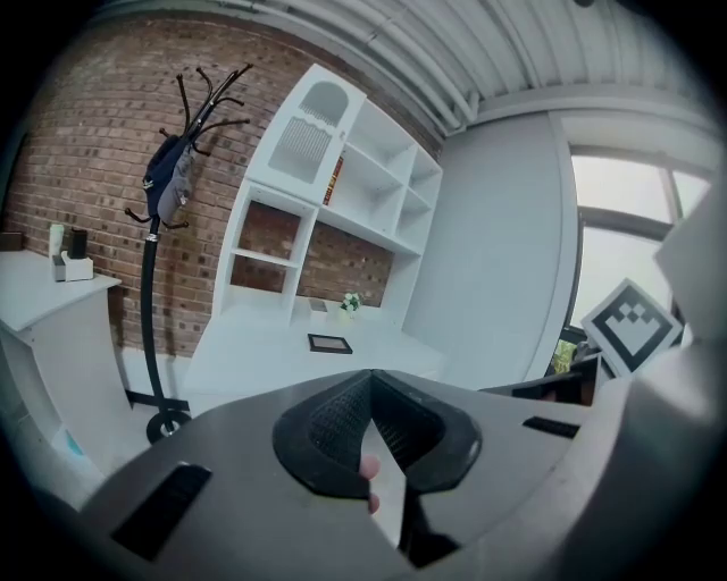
Tell me the distance from the viewpoint to the surface at (362, 275).
(a) 119 cm
(b) 439 cm
(c) 229 cm

a

From where the camera stands, is the surface at (345, 208) or the surface at (406, 274) closer?
(a) the surface at (406, 274)
(b) the surface at (345, 208)

b

Say which is more distant from the camera: the surface at (349, 316) or the surface at (391, 400).
(a) the surface at (349, 316)
(b) the surface at (391, 400)

a

The surface at (429, 194) is how far from the camera?
(a) 470 cm
(b) 221 cm
(c) 104 cm
(d) 49 cm

c

Estimate how far from the lens the surface at (347, 243) is.
(a) 196 cm
(b) 106 cm

b

